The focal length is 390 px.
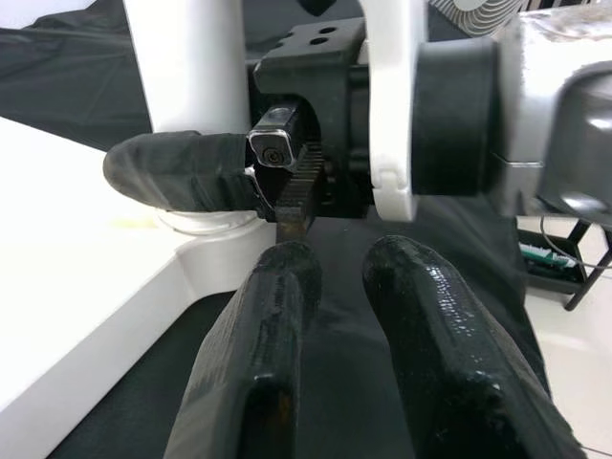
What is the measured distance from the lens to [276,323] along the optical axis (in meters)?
0.062

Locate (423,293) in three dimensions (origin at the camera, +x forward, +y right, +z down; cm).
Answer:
(6.9, 2.0, 1.2)

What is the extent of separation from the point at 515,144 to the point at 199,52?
100 millimetres

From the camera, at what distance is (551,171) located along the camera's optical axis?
0.300ft

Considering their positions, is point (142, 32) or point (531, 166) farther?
point (142, 32)

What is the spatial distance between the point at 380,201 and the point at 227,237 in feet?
0.247

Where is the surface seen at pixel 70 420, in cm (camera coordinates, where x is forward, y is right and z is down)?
(13.1, -8.1, 6.5)

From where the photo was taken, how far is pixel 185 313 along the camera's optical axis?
168mm

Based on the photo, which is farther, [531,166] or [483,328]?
[531,166]

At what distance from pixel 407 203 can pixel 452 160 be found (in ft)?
0.050

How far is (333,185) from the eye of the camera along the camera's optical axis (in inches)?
4.37

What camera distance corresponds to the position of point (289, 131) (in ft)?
0.335

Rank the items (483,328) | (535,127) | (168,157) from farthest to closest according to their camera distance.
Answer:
(168,157) → (535,127) → (483,328)

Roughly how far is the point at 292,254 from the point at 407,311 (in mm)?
30

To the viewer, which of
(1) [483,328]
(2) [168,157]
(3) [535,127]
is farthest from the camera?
(2) [168,157]

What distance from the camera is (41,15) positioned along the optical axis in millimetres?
521

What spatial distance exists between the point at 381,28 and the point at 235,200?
61 millimetres

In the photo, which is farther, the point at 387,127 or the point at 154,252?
the point at 154,252

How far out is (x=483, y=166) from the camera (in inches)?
3.78

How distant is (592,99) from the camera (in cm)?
8.2

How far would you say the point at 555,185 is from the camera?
0.300 ft

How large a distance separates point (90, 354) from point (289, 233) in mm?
83

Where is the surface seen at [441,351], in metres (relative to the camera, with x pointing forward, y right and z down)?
(0.059, 0.020, 0.019)
